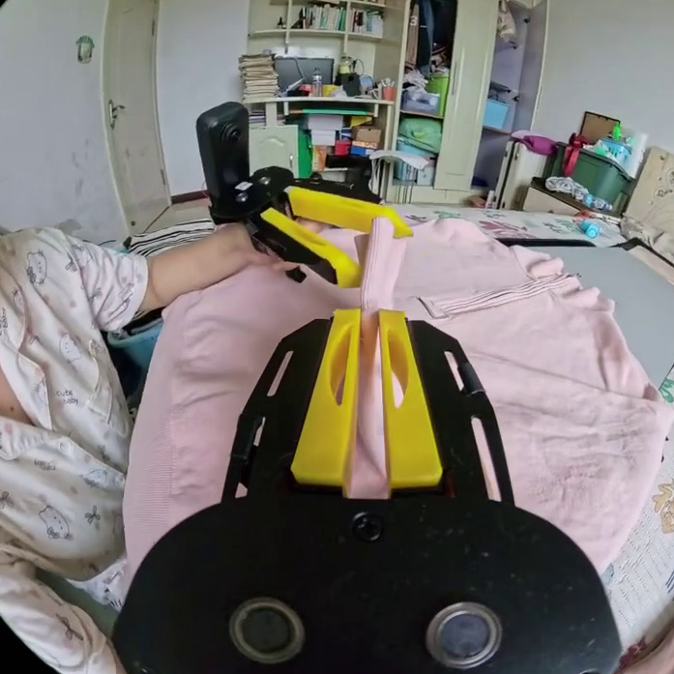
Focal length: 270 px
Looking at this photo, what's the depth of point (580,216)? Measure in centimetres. 117.0 centimetres.
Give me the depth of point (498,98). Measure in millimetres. Somewhere near 2008 millimetres.
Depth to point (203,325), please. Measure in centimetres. Close to 37.4 centimetres.
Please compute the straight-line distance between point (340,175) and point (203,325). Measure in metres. They're about 3.141 metres apart.
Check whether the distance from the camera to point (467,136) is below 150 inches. Yep.
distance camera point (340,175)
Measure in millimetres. Roughly 2880 millimetres.
